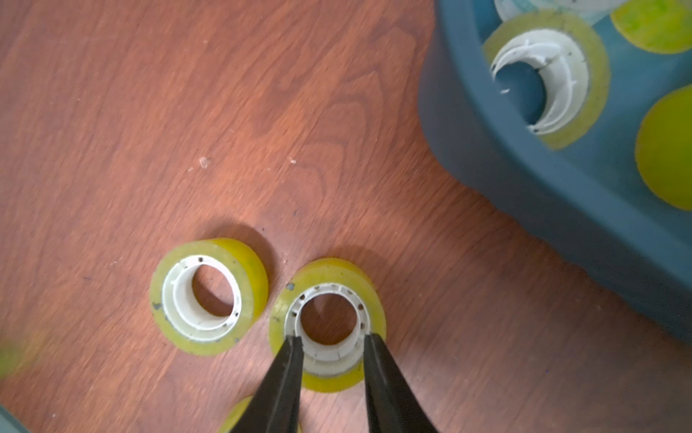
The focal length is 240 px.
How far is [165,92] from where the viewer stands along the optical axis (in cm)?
12.2

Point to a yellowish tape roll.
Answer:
[327, 296]

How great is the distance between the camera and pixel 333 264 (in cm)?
10.3

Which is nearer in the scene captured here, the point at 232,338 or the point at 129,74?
the point at 232,338

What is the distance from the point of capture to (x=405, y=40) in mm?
112

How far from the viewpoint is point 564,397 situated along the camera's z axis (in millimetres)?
108

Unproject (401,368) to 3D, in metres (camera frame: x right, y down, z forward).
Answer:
(0.030, 0.067, 0.114)

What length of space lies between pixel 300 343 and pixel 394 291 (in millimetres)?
48

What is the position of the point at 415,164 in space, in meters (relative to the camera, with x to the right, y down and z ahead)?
(0.036, -0.021, 0.113)

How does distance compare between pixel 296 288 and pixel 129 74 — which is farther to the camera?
pixel 129 74

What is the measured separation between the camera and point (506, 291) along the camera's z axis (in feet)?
0.361

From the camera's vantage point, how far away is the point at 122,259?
0.124m

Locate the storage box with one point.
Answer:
(523,194)

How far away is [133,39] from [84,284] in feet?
0.394

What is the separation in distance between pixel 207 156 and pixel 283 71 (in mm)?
54

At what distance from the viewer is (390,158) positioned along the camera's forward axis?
0.114m

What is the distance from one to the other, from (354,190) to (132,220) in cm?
11.3

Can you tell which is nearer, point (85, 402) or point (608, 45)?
point (608, 45)

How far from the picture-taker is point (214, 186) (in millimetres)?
120
